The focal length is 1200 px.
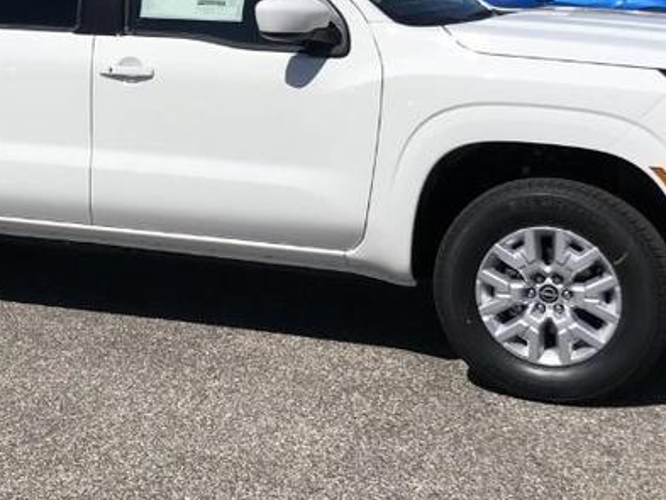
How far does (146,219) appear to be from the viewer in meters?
4.94

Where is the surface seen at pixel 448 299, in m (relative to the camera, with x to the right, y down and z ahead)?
(0.42, 0.18, 4.60)

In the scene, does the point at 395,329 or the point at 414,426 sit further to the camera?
the point at 395,329

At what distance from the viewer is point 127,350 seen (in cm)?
510

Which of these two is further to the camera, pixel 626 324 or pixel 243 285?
pixel 243 285

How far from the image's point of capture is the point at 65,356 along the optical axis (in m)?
5.00

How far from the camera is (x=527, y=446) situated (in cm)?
427

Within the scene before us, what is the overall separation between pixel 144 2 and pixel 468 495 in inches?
92.3

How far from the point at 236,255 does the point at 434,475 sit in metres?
1.34

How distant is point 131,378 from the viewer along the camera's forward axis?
4775 mm

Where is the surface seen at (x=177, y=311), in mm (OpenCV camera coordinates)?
(-733, 285, 5653)

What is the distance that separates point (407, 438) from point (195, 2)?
6.26 feet

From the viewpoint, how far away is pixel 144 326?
541 centimetres

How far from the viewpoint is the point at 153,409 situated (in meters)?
4.49

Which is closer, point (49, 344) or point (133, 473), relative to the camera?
point (133, 473)

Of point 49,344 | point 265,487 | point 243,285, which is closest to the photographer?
point 265,487

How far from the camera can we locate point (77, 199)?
4986 millimetres

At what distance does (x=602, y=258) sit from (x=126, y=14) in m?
2.10

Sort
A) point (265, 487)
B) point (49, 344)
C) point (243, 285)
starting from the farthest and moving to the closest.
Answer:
point (243, 285) > point (49, 344) > point (265, 487)

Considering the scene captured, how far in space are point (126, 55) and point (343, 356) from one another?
60.4 inches

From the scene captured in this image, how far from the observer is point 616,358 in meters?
4.47

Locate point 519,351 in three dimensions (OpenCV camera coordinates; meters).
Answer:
(0.67, 0.36, 4.59)

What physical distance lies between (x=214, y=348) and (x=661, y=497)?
1957mm
